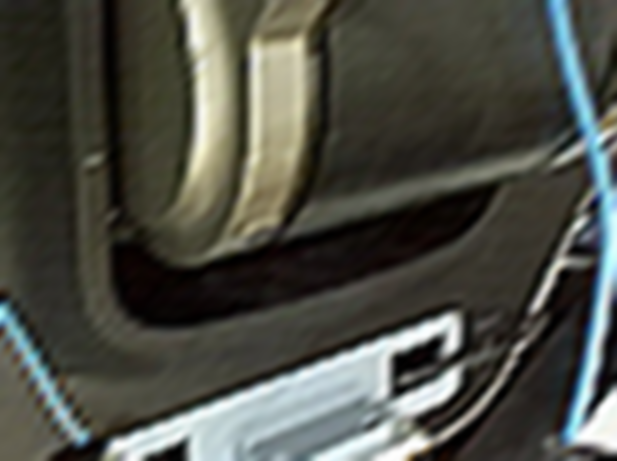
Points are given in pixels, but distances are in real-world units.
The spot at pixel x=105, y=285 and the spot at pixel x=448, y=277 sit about 205 mm from each other.
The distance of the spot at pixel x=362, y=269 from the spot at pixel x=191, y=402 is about 92 mm.
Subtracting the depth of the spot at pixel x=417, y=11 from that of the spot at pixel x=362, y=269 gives 120 mm.
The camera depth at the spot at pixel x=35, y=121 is 200 mm.
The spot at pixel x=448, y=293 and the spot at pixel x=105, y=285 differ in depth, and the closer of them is the spot at pixel x=105, y=285.
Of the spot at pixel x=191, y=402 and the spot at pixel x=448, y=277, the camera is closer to the spot at pixel x=191, y=402.
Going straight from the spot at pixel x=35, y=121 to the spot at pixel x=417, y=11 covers 114 mm.
